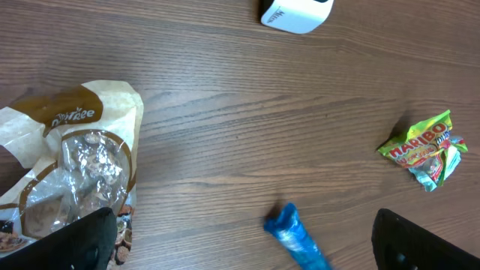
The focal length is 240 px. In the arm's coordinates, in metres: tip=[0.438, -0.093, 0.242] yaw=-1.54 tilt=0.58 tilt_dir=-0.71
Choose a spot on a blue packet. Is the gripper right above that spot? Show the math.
Blue packet: pixel (286, 227)
Going straight down, the gripper lands at: (164, 153)
Gap right in the image ≈ 0.176 m
Gap up in the image ≈ -0.116 m
Image right, in the arm's axes = (cos(yaw), sin(yaw)) = (cos(-1.54), sin(-1.54)) = (0.031, -1.000)
Image up, in the arm's axes = (-sin(yaw), cos(yaw)) = (1.000, 0.031)
Move = gap right * image right + gap up * image up = 0.176 * (0.031, -1.000) + (-0.116) * (1.000, 0.031) = (-0.111, -0.180) m
Goal = tip + move = (0.438, -0.093) + (-0.111, -0.180) = (0.327, -0.273) m
Length of the move = sqrt((-0.111)^2 + (-0.180)^2) = 0.211 m
Lined up (within 0.02 m)? 0.211 >= 0.02, so no
